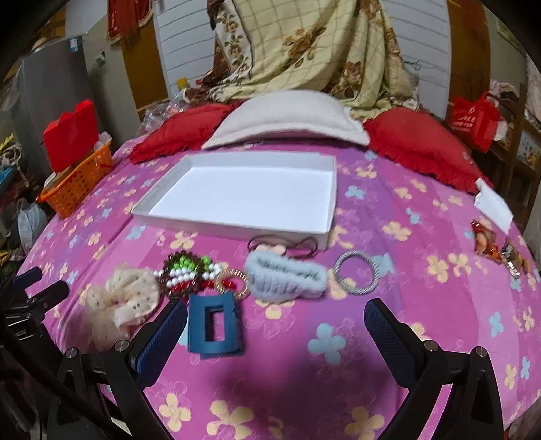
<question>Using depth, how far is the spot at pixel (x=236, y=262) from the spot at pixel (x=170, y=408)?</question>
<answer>Around 19.4cm</answer>
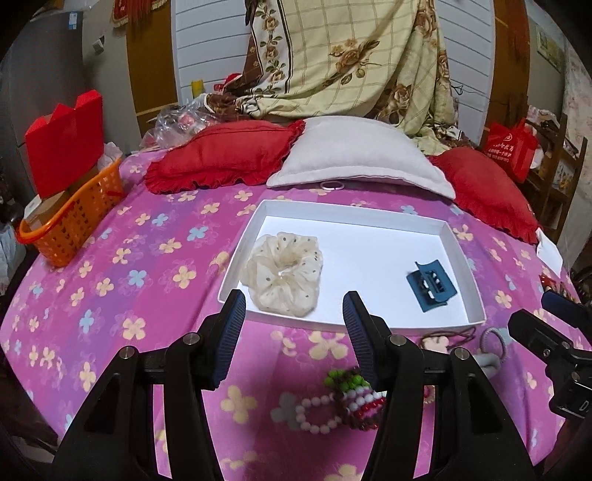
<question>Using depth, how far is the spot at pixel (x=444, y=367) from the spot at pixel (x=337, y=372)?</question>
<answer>Around 17.1cm</answer>
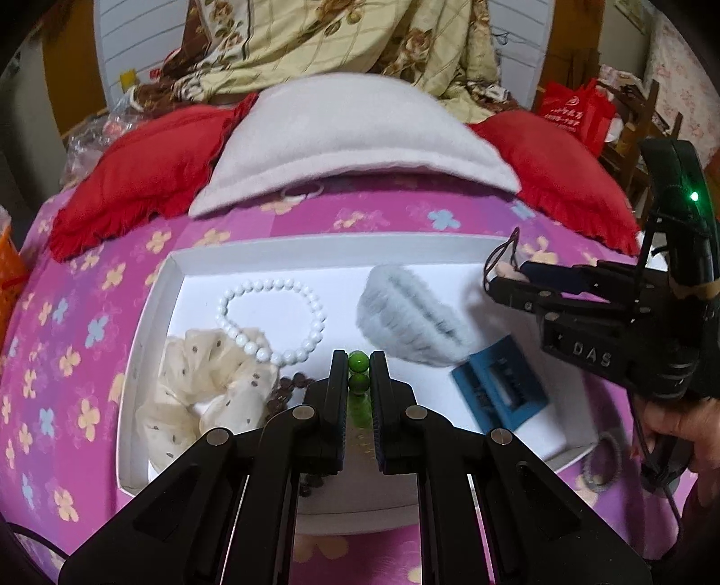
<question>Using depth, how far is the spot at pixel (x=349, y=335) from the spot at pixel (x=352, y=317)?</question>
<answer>Around 1.7cm</answer>
